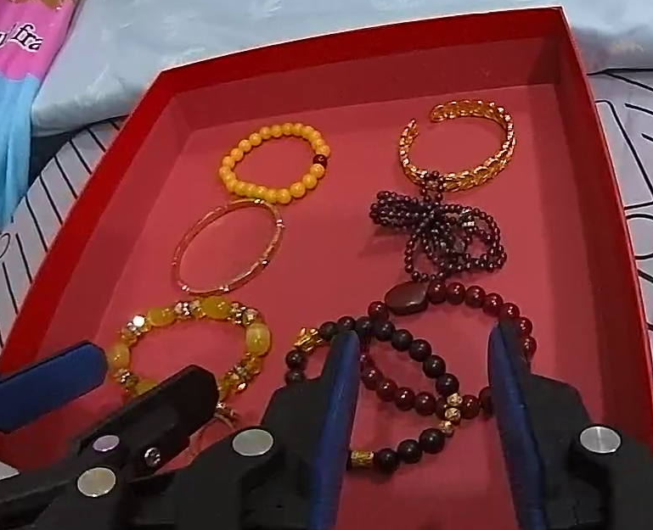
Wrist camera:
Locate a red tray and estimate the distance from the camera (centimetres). x=618, y=237, 14.1 cm
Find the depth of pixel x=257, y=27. approx. 32.8 cm
